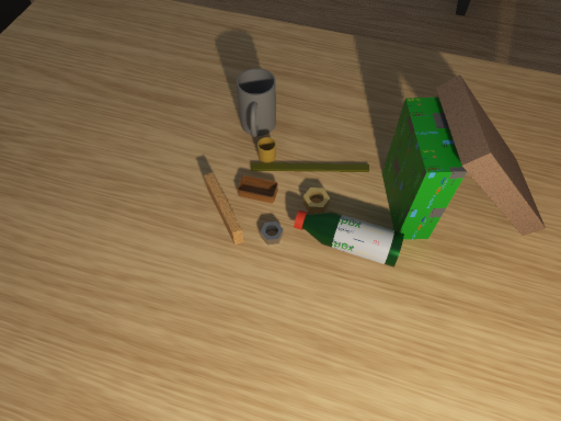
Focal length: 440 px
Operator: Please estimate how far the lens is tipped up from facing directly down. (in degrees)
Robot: Approximately 33°
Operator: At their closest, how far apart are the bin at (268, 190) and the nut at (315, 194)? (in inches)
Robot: Approximately 1.9 inches
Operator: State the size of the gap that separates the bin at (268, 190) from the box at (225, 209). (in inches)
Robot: Approximately 1.1 inches
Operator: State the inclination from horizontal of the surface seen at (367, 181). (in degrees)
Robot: Approximately 0°
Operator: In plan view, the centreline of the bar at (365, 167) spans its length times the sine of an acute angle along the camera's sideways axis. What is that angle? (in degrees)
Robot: Approximately 89°
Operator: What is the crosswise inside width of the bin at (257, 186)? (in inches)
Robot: Approximately 1.2 inches
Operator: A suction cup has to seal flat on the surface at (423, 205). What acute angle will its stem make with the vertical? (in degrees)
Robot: Approximately 90°
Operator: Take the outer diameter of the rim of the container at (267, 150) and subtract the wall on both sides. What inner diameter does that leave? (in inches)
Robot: Approximately 1.1 inches
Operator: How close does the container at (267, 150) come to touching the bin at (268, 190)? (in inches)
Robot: Approximately 1.8 inches
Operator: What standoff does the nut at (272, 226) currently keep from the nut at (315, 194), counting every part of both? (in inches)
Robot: Approximately 2.3 inches
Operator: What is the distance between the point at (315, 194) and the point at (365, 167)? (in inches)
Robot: Approximately 4.4 inches
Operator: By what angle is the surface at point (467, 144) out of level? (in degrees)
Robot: Approximately 41°
